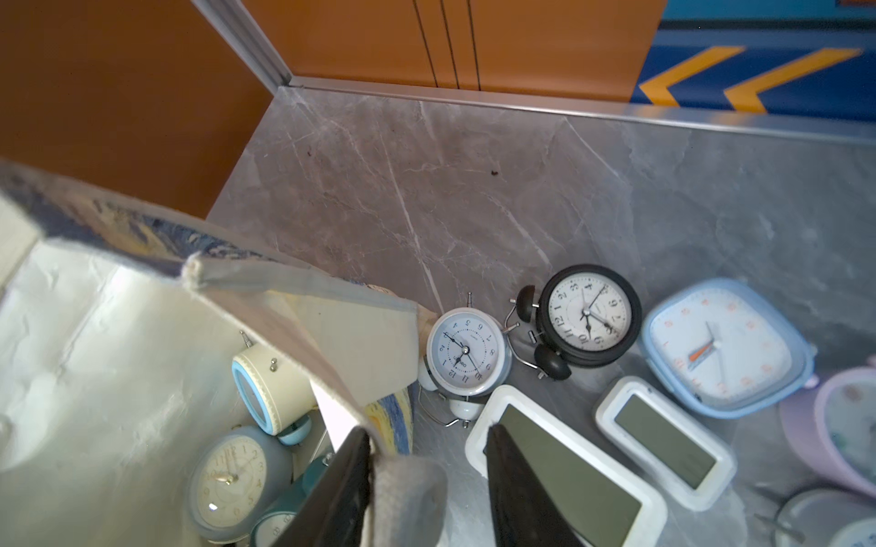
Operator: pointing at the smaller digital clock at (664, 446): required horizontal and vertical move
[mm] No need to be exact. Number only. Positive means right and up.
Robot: (+185, -138)
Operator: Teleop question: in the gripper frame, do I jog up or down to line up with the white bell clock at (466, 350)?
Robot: down
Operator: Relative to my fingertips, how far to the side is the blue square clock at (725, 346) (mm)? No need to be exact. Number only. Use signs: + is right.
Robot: +238
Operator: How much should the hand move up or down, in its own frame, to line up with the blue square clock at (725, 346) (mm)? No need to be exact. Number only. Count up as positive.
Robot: -76
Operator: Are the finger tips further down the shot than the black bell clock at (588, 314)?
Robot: yes
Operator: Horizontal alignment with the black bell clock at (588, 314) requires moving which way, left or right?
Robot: right
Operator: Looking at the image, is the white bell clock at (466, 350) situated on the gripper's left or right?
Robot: right
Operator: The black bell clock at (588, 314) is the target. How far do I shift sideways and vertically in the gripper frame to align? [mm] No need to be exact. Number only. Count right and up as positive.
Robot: (+142, -71)
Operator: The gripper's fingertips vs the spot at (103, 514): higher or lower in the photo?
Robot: higher
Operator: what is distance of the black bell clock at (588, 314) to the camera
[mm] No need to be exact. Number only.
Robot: 277
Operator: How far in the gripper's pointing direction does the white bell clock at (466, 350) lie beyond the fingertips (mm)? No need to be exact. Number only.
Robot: 167
